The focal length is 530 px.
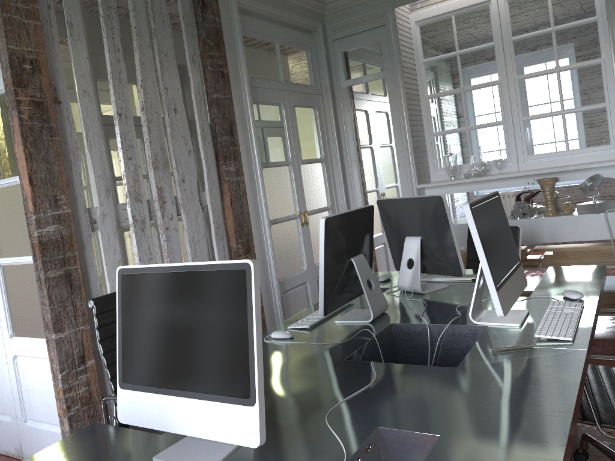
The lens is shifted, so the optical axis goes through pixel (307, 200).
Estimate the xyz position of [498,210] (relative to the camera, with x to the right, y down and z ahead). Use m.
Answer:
(0.78, 0.04, 2.18)

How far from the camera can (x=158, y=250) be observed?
191 inches

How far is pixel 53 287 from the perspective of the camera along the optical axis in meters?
2.32

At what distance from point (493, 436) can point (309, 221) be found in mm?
3074

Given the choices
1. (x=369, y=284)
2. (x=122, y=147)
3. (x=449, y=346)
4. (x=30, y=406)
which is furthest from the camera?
(x=30, y=406)

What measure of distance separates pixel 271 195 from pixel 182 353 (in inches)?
101

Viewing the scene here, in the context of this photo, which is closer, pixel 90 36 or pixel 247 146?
pixel 247 146

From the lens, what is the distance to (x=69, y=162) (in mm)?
2486

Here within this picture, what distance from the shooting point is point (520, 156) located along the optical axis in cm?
426

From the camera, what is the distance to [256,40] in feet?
12.7

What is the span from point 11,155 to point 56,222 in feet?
2.42

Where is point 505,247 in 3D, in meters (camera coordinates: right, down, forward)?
(0.79, 0.19, 2.12)

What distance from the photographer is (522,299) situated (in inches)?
90.1

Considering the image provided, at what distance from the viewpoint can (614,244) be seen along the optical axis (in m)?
3.72

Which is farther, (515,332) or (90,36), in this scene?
(90,36)

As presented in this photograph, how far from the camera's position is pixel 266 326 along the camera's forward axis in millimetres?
3554

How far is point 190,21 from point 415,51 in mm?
2137

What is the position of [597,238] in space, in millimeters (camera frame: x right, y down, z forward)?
(2039, 266, 3742)

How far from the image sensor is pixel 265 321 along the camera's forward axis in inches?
140

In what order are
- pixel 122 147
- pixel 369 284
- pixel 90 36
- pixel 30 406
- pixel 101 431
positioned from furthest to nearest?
pixel 90 36 → pixel 30 406 → pixel 122 147 → pixel 369 284 → pixel 101 431

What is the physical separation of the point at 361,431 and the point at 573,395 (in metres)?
0.55

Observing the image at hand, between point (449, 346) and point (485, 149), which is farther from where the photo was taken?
point (485, 149)

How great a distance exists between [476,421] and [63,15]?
4.34 metres
